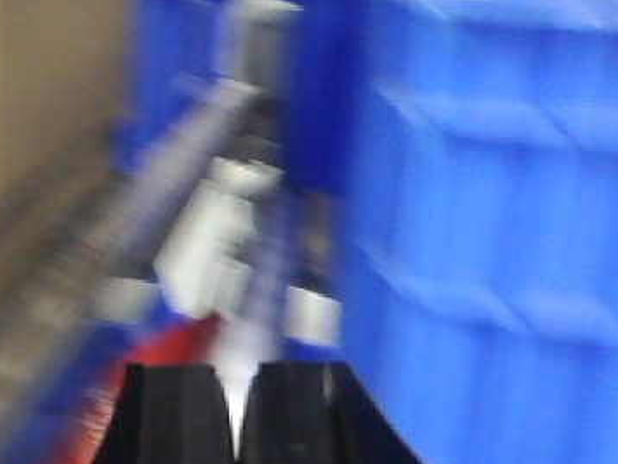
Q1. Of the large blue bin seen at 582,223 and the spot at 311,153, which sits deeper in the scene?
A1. spot at 311,153

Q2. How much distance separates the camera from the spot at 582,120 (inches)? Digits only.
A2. 8.8

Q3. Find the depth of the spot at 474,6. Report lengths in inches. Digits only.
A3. 8.6

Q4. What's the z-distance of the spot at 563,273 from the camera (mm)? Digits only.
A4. 238

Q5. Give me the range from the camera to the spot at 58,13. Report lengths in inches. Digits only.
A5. 16.4

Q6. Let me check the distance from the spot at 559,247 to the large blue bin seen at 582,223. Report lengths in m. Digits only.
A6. 0.009

